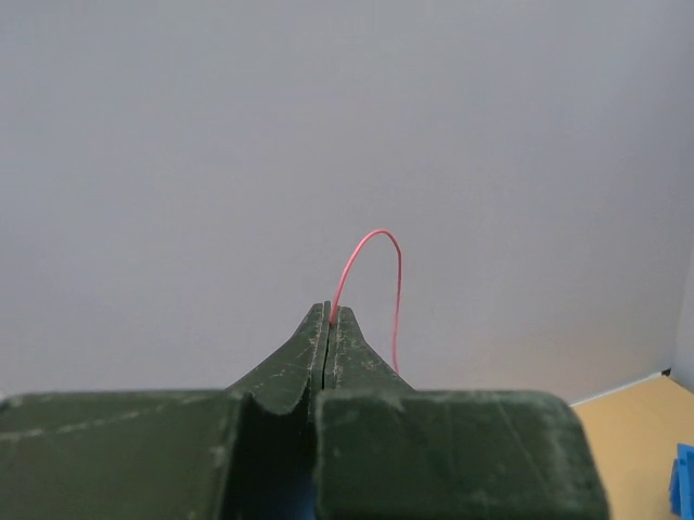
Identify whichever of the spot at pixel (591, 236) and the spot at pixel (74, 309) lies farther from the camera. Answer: It's the spot at pixel (591, 236).
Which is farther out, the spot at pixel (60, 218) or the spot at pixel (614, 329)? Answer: The farther one is the spot at pixel (614, 329).
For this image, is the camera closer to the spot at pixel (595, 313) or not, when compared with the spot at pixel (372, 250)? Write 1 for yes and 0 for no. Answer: 0
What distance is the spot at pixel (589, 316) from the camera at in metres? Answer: I'd say 0.818 meters.
